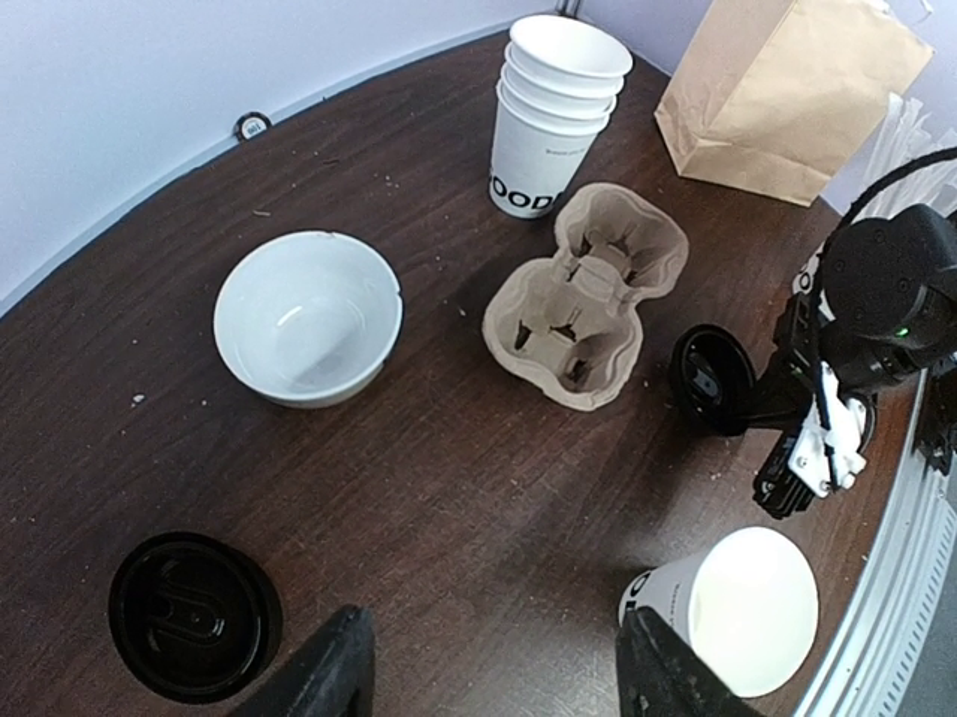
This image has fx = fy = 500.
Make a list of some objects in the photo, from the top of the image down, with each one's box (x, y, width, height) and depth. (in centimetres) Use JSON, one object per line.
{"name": "brown paper bag", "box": [655, 0, 278, 206], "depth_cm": 39.4}
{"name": "white paper cup", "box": [510, 15, 124, 72], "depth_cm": 31.9}
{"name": "white paper cup", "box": [504, 42, 121, 57], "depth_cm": 29.2}
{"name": "white paper cup", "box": [501, 63, 115, 57], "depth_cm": 30.4}
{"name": "white paper cup", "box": [499, 78, 119, 55], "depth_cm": 31.5}
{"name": "white paper cup", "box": [489, 85, 120, 135], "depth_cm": 35.8}
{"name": "cardboard cup carrier", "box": [483, 184, 205, 227], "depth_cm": 37.8}
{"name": "white bowl", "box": [214, 232, 188, 176], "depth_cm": 32.9}
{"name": "white paper cup", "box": [619, 527, 199, 171], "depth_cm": 21.2}

